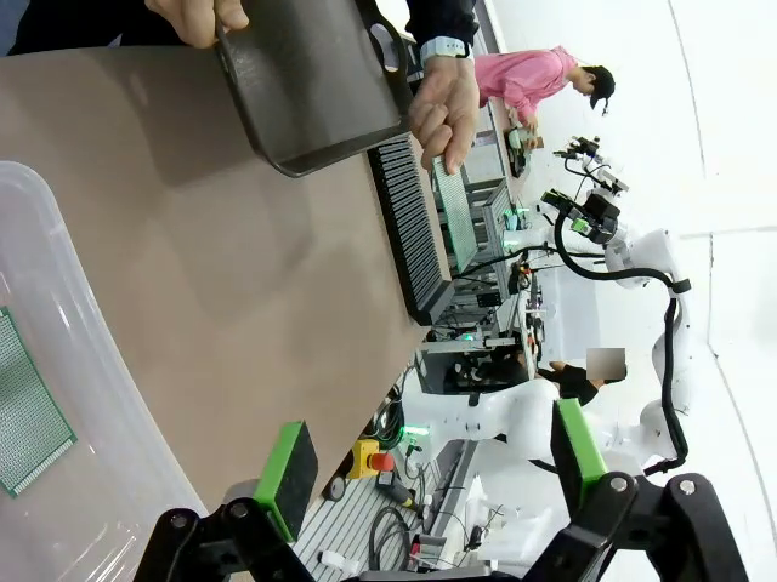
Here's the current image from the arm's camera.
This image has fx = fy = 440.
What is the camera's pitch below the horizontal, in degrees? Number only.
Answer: 26
